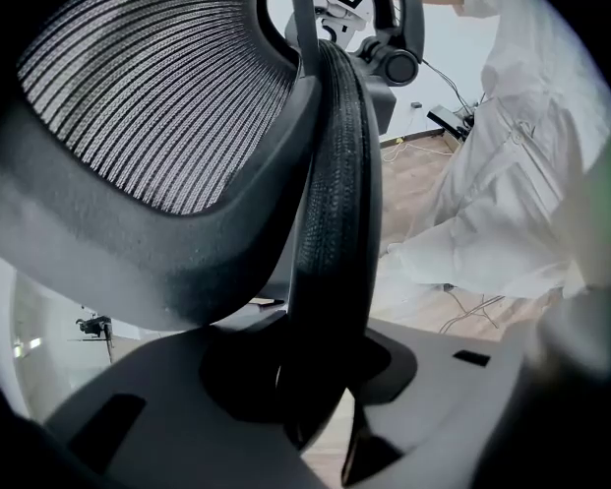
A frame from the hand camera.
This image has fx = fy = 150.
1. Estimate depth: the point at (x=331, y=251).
0.072 metres.
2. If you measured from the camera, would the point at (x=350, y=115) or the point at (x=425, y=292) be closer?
The point at (x=350, y=115).
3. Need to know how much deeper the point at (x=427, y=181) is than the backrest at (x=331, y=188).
0.833 metres.
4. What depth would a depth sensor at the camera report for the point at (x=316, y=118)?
0.082 metres.
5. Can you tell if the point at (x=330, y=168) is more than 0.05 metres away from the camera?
Yes.
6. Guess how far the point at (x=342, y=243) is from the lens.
0.070 metres.
